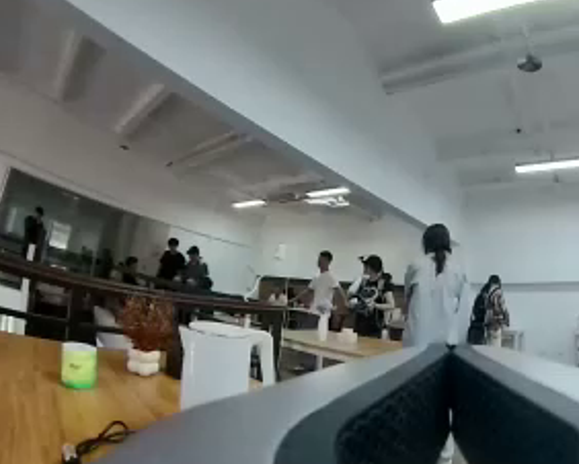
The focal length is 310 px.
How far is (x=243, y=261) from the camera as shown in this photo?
8121mm

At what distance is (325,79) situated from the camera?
268.2 cm

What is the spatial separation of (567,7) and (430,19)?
1298 mm

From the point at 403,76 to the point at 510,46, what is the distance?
120.8 cm

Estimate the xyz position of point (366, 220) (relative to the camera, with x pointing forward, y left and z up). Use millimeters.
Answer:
(6294, -1523, 219)

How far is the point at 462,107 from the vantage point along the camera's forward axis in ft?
10.398

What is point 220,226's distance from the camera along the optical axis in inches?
313.59

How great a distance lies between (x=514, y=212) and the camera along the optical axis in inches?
160.46

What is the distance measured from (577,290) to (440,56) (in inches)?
153.30

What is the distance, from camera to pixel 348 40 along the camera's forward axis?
282.8cm

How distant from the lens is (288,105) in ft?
7.948

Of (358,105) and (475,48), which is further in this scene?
(358,105)

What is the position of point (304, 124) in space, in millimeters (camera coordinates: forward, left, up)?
(2535, -88, 870)

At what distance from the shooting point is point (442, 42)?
248.2cm

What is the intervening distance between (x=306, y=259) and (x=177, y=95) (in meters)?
4.192

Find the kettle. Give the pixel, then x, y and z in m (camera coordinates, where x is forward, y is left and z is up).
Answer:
(214, 362), at (0.673, 0.164, -0.262)

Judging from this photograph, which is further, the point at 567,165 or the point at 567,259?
the point at 567,259

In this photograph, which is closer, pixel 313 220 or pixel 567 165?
pixel 567 165
